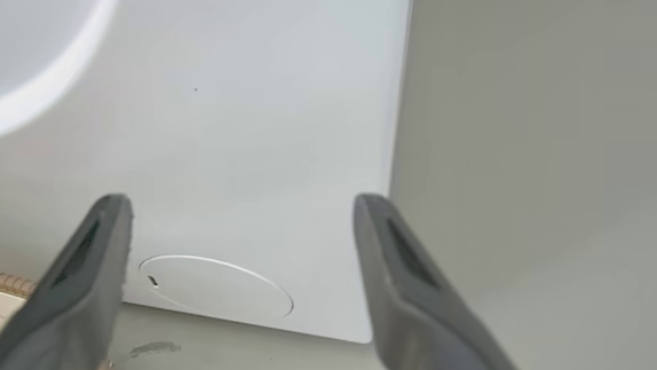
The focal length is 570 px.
How far into the scene is point (73, 189), counting from the camera?
315 millimetres
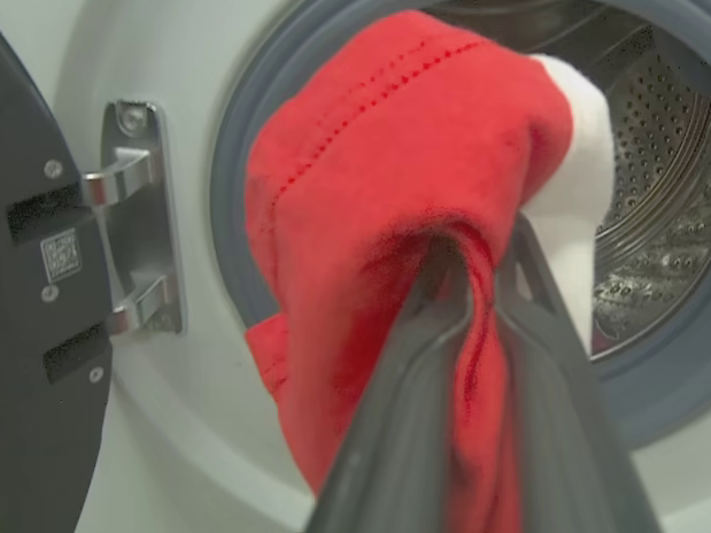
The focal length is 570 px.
How far into the scene is point (91, 337), counting from the camera?
337 millimetres
